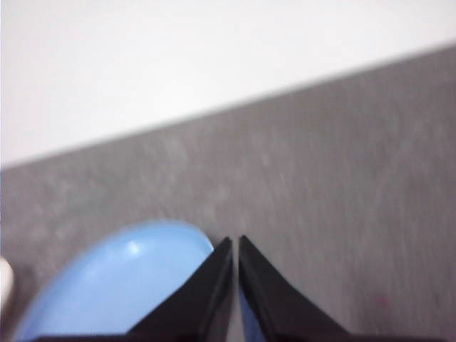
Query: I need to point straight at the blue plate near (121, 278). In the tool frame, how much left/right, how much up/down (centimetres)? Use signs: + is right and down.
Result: [-12.3, 16.6]
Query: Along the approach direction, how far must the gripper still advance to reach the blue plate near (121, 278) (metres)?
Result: 0.183
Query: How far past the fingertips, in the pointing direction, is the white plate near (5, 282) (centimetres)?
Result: 20.7
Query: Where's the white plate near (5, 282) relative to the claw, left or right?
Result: left
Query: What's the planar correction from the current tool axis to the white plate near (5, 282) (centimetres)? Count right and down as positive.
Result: [-27.5, 19.4]
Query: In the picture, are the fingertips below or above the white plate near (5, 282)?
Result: above
